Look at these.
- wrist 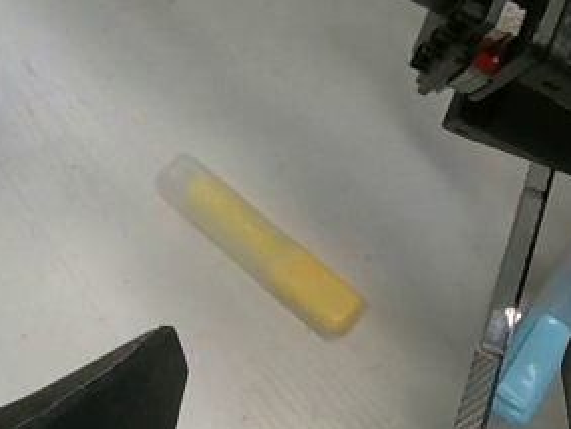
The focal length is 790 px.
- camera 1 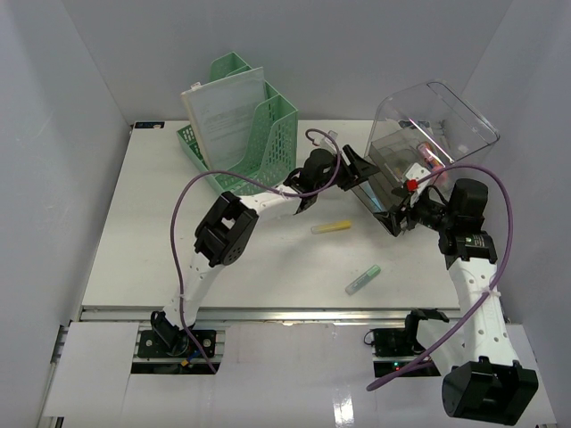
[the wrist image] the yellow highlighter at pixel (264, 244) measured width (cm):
2.6
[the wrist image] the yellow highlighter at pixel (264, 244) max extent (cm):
12.2
